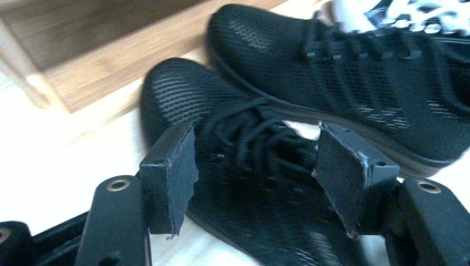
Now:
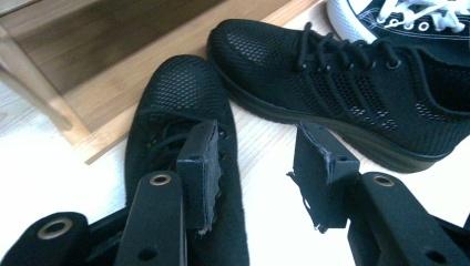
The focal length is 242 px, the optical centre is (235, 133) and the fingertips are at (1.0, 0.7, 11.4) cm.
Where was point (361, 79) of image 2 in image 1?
[373, 70]
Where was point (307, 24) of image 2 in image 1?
[313, 14]
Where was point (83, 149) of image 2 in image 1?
[62, 130]
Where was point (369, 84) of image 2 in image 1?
[381, 76]
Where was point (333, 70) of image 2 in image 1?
[343, 60]
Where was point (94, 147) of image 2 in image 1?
[75, 130]
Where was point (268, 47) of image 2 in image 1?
[273, 33]
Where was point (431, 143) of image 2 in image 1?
[441, 146]
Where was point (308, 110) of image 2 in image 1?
[312, 105]
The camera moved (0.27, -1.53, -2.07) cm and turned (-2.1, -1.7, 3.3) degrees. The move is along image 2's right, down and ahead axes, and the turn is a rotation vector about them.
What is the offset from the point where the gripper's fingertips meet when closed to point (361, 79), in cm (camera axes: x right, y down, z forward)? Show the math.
Same point in image 1: (373, 70)
Lens distortion: small
Corrected for the turn = (373, 70) rotated by (2.1, 1.7, -3.3) degrees = (380, 51)
Disparity in y = 51 − 79 = -28 px
Pixels from centre = 51 − 133 = -82 px
Depth = (focal length × move down − pixels from centre × move ahead) / disparity = (242 × (-1.53) − (-82) × (-2.07)) / (-28) = (-370.26 − 169.74) / (-28) = -540 / (-28) = 19.3 cm
Right of the camera ≈ 10.2 cm
Down from the camera ≈ -4.4 cm
Offset = (right, down, depth) − fingertips = (10.2, -4.4, 19.3) − (1.0, 0.7, 11.4) = (9.2, -5.1, 7.9) cm
If I closed now, would that point be between the fingertips? no
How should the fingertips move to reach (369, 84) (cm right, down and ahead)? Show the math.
Same point in image 1: (381, 76)
Lens distortion: small
Corrected for the turn = (381, 76) rotated by (2.1, 1.7, -3.3) degrees = (389, 57)
Disparity in y = 57 − 84 = -27 px
Pixels from centre = 57 − 133 = -76 px
Depth = (focal length × move down − pixels from centre × move ahead) / disparity = (242 × (-1.53) − (-76) × (-2.07)) / (-27) = (-370.26 − 157.32) / (-27) = -527.58 / (-27) = 19.5 cm
Right of the camera = (x − centre x) × depth / focal length = (369 − 235) × 19.5 / 242 = 10.8 cm
Down from the camera = (y − centre y) × depth / focal length = (84 − 133) × 19.5 / 242 = -3.9 cm
Offset = (right, down, depth) − fingertips = (10.8, -3.9, 19.5) − (1.0, 0.7, 11.4) = (9.8, -4.6, 8.1) cm
If I closed now, would that point be between the fingertips? no
